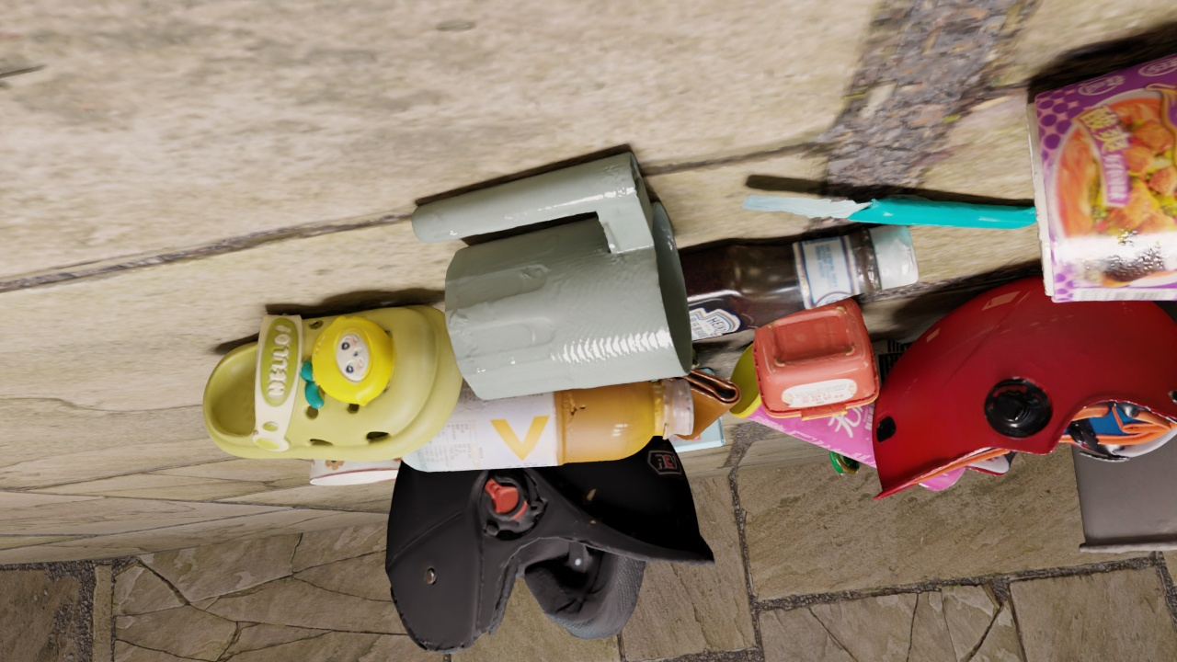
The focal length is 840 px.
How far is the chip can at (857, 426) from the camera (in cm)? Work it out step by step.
Edges: (731, 375), (956, 481)
Real size across the view ≈ 22.0 cm
Size in pixels = √((956 − 731)² + (481 − 375)²) = 249 px
Distance from the camera = focal length × real size / size in pixels = 840 × 22.0 / 249 = 74.2 cm
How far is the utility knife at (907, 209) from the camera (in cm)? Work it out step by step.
Edges: (744, 201), (1035, 220)
Real size across the view ≈ 15.2 cm
Size in pixels = √((1035 − 744)² + (220 − 201)²) = 292 px
Distance from the camera = focal length × real size / size in pixels = 840 × 15.2 / 292 = 43.7 cm
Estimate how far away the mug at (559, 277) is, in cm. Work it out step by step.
Edges: (445, 315), (679, 258)
Real size across the view ≈ 11.4 cm
Size in pixels = √((679 − 445)² + (315 − 258)²) = 241 px
Distance from the camera = focal length × real size / size in pixels = 840 × 11.4 / 241 = 39.7 cm
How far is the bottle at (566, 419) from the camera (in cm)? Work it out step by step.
Edges: (418, 449), (691, 434)
Real size across the view ≈ 17.8 cm
Size in pixels = √((691 − 418)² + (449 − 434)²) = 273 px
Distance from the camera = focal length × real size / size in pixels = 840 × 17.8 / 273 = 54.8 cm
